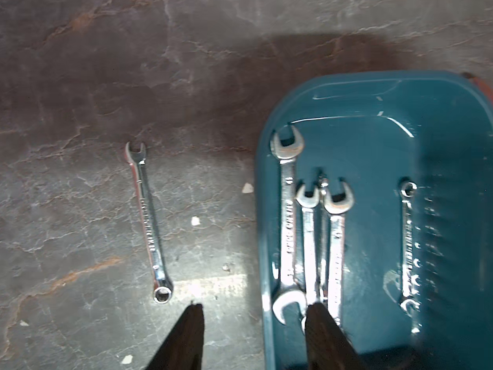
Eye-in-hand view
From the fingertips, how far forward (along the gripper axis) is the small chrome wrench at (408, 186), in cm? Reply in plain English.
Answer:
In the gripper's forward direction, the gap from the tips to the small chrome wrench at (408, 186) measures 14.0 centimetres.
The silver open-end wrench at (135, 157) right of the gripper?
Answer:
no
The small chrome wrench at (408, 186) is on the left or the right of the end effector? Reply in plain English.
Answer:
The lateral correction needed for the small chrome wrench at (408, 186) is to the right.
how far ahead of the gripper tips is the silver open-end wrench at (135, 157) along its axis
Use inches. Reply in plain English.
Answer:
The remaining forward travel before the fingers are even with the silver open-end wrench at (135, 157) is 4.8 inches.
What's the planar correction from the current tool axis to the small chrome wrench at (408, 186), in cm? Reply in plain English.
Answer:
To center the small chrome wrench at (408, 186) on the tool axis, the gripper moves 13.6 centimetres right and 3.4 centimetres down.
